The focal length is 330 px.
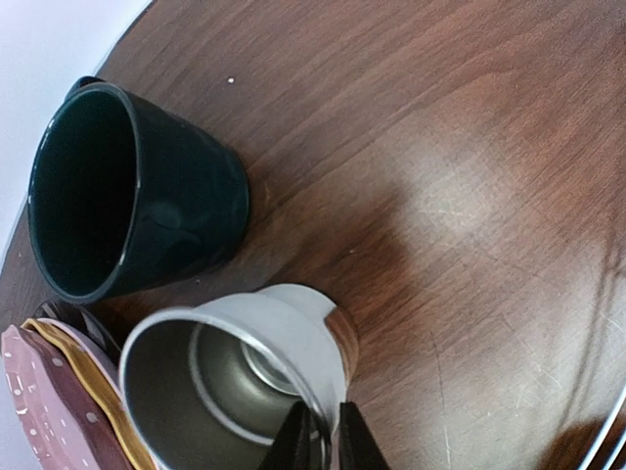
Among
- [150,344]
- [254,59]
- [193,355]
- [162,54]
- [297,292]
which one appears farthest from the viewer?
[162,54]

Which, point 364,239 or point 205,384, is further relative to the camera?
point 364,239

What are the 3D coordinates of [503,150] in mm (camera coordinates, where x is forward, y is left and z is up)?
(138, -87, 45)

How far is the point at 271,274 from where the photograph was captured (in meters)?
0.172

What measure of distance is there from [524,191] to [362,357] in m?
0.115

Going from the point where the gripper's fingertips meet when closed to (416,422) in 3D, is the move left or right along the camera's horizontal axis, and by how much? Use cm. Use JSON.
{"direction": "right", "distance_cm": 4.9}

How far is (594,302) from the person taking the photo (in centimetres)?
12.5

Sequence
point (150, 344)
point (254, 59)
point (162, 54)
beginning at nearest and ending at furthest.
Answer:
point (150, 344)
point (254, 59)
point (162, 54)

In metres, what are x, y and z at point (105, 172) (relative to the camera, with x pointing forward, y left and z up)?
(0.145, 0.114, 0.038)

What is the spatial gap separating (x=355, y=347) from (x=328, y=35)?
167mm

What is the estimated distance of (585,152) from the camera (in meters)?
0.125

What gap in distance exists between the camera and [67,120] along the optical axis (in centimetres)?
11.0

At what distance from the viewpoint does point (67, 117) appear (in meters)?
0.109

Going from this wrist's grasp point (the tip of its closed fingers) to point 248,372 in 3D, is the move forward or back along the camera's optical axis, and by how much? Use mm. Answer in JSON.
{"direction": "forward", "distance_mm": 59}

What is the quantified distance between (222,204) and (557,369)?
0.184 metres

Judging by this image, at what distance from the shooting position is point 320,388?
0.287 ft

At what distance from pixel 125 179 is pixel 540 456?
0.281 meters

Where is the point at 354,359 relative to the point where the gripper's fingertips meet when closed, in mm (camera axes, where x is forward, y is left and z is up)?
(58, -15, -2)

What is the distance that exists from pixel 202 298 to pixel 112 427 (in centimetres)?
10.0

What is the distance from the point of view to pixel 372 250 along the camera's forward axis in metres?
0.157

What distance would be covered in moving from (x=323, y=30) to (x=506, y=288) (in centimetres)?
16.8

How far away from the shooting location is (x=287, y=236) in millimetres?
169

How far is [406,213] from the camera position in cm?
15.2

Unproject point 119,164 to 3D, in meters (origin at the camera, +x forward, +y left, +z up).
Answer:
(0.149, 0.107, 0.043)

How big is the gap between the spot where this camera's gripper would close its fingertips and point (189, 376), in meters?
0.065

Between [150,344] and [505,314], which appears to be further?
[505,314]

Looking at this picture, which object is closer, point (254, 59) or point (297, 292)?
point (297, 292)
